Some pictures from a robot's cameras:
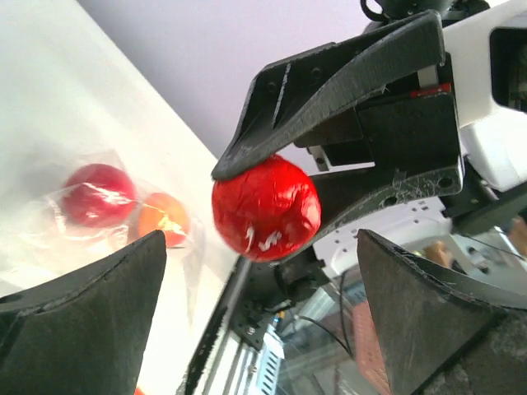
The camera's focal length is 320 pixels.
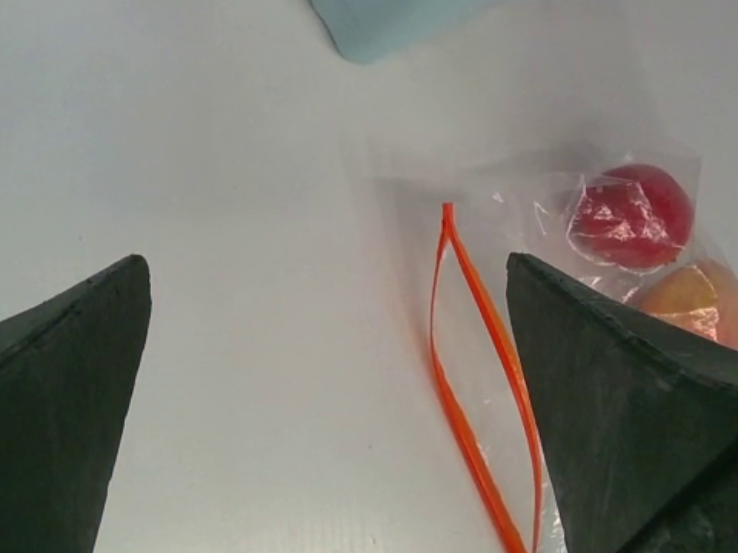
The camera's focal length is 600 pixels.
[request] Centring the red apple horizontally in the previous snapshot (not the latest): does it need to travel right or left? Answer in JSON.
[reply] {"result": "right"}
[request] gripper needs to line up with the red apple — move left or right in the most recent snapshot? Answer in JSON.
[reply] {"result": "right"}
